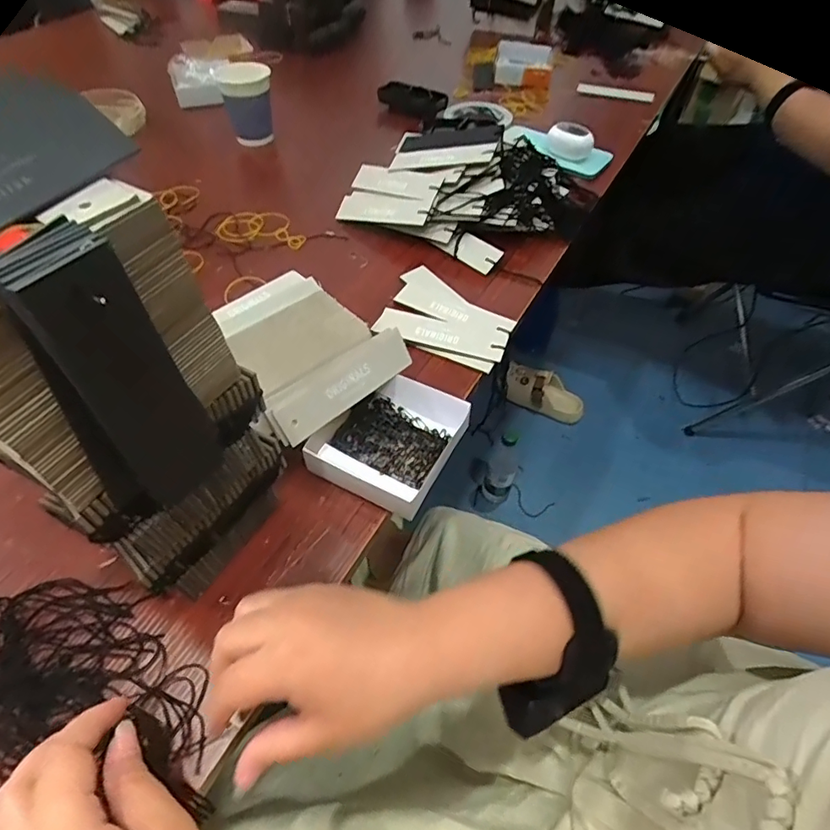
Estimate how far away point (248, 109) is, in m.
0.727
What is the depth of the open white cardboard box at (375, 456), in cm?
42.1
